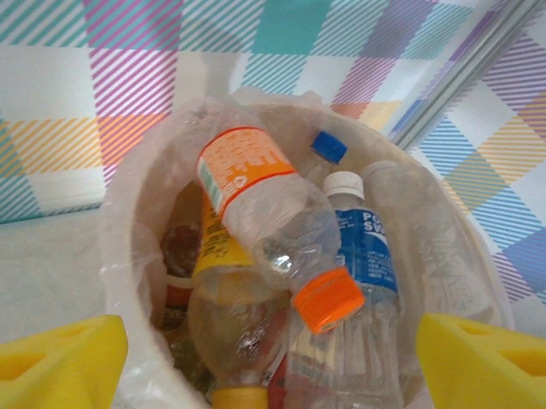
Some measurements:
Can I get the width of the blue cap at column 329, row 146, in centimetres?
2.2 centimetres
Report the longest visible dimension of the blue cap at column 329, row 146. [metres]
0.031 metres
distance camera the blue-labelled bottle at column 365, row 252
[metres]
0.199 metres
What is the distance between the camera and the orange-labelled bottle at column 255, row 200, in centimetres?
17.1 centimetres
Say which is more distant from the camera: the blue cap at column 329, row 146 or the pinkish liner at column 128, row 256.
The blue cap
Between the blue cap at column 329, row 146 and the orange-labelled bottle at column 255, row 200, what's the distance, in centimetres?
14.8 centimetres
